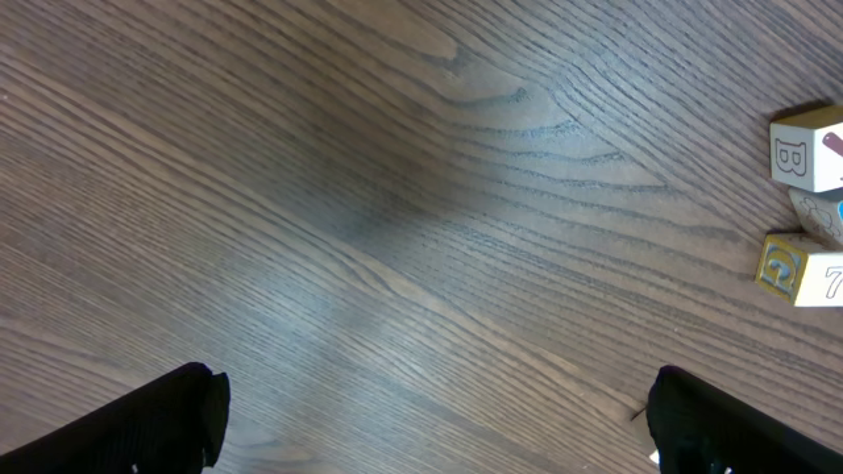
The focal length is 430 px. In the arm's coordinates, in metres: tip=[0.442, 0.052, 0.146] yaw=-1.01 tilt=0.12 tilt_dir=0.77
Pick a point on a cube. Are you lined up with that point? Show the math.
Cube: at (806, 136)
Where the gripper would land: (428, 206)
Offset right in the picture ≈ 0.172 m
Offset up in the picture ≈ 0.044 m
Picture right, in the arm's axes = (cos(yaw), sin(yaw)) = (cos(-1.01), sin(-1.01)) = (0.532, -0.847)
Picture up, in the arm's axes = (-sin(yaw), cos(yaw)) = (0.847, 0.532)
Move = offset right · picture right + offset up · picture up = 0.172 · (0.532, -0.847) + 0.044 · (0.847, 0.532) = (0.129, -0.122) m
Target = tip + move = (0.442, 0.052) + (0.129, -0.122) = (0.571, -0.070) m
Distance to move = √(0.129² + (-0.122)²) = 0.178 m
Lined up (within 0.02 m)? 0.178 ≥ 0.02, so no
